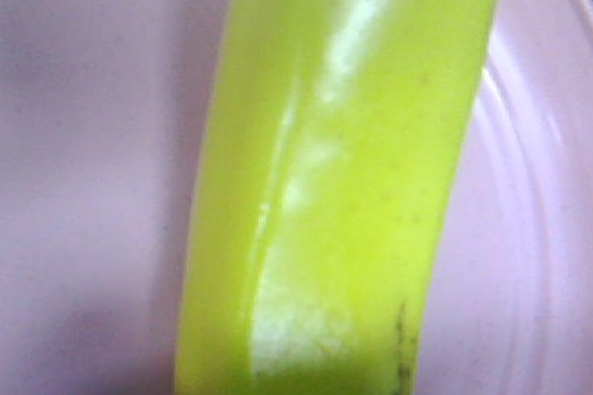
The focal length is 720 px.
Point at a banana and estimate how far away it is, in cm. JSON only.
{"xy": [351, 65], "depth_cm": 10.8}
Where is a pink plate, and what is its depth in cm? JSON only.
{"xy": [12, 112], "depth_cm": 12.3}
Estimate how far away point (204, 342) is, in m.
0.11
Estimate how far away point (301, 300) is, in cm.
10.8
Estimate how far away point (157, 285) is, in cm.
13.3
